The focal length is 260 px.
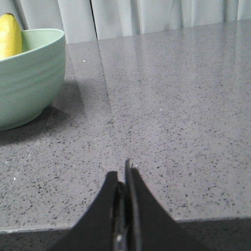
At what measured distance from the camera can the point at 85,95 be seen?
1.305 feet

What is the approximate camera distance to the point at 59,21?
730mm

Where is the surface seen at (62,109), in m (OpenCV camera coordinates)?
(-0.089, -0.023, 0.365)

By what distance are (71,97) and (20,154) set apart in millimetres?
144

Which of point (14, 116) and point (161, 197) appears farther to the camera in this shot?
point (14, 116)

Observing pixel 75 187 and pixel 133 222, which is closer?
pixel 133 222

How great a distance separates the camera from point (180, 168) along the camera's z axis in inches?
8.93

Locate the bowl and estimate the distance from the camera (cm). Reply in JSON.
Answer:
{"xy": [11, 86], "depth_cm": 26.3}

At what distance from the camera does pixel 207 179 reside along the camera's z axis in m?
0.212

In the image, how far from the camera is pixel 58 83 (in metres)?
0.321

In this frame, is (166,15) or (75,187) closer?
(75,187)

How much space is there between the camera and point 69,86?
443mm

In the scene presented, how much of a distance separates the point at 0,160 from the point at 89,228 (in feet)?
0.773

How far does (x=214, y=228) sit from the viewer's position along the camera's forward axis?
18.4 centimetres

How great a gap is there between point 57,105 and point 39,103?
2.93 inches

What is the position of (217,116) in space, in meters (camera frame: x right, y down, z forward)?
(0.103, -0.010, 0.293)

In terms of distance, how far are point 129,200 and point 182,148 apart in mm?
169

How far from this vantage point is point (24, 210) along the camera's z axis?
0.682 feet
